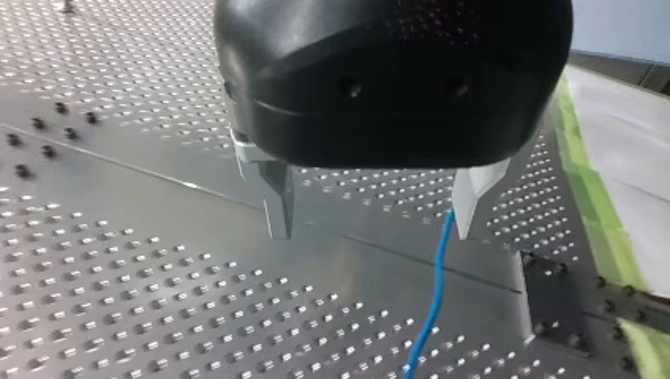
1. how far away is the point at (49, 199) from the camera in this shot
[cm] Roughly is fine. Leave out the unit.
36
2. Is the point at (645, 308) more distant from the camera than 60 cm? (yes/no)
no
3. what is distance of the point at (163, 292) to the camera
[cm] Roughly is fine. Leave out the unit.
32
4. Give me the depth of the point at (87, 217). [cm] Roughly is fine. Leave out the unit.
36
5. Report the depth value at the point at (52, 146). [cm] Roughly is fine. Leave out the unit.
41
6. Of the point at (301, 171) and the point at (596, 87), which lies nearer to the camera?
point at (301, 171)
